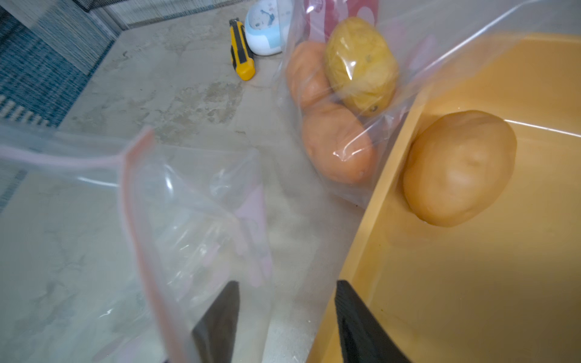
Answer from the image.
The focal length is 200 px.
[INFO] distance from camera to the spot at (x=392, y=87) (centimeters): 18.5
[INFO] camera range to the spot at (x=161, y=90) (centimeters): 39.0
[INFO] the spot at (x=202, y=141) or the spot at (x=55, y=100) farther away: spot at (x=55, y=100)
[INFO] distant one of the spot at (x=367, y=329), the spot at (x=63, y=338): spot at (x=63, y=338)
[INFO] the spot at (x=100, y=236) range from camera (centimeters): 28.5
